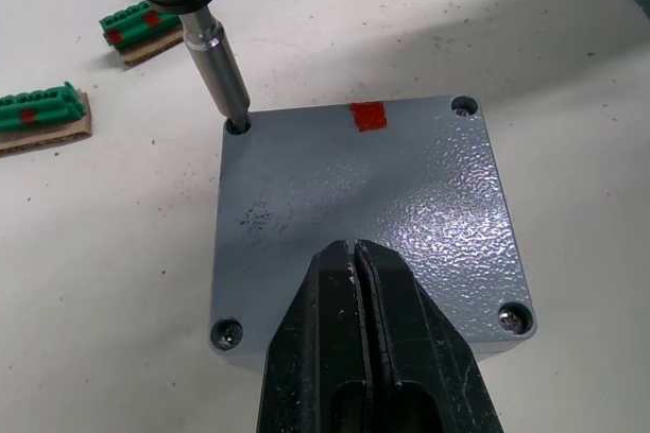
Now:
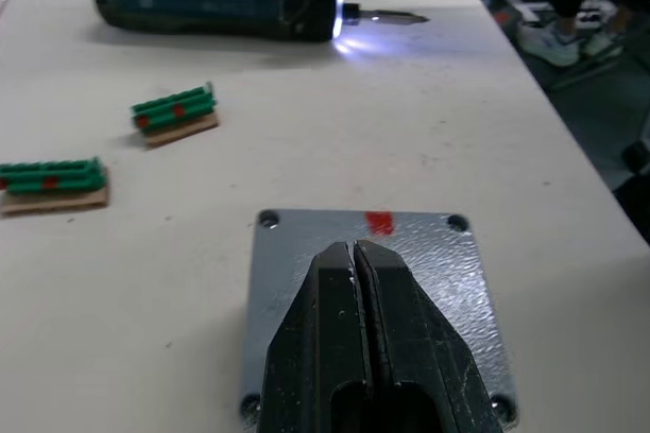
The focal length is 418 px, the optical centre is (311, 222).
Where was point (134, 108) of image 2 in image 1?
[103, 22]
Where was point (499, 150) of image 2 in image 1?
[529, 21]
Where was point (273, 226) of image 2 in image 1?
[243, 134]
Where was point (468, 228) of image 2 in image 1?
[478, 111]
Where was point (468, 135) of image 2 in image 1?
[491, 7]
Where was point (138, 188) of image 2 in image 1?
[121, 112]
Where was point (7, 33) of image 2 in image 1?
out of view
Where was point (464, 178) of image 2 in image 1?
[485, 60]
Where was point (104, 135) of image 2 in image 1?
[81, 59]
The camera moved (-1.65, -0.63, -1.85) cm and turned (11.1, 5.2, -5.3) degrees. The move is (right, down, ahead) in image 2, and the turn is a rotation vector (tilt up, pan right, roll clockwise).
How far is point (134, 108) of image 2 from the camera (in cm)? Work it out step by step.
Match in image 1: (103, 22)
Lens distortion: small
Without the rotation = (103, 22) rotated by (-11.1, -5.2, 5.3) degrees = (87, 88)
Disparity in x = 87 − 134 = -47 px
Pixels from centre = 87 − 311 = -224 px
Depth = (focal length × move right − pixels from centre × move ahead) / disparity = (418 × (-1.65) − (-224) × (-1.85)) / (-47) = (-689.7 − 414.4) / (-47) = -1104.1 / (-47) = 23.5 cm
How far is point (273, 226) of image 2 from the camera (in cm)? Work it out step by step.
Match in image 1: (243, 134)
Lens distortion: small
Without the rotation = (243, 134) rotated by (-11.1, -5.2, 5.3) degrees = (210, 208)
Disparity in x = 210 − 273 = -63 px
Pixels from centre = 210 − 311 = -101 px
Depth = (focal length × move right − pixels from centre × move ahead) / disparity = (418 × (-1.65) − (-101) × (-1.85)) / (-63) = (-689.7 − 186.85) / (-63) = -876.55 / (-63) = 13.9 cm
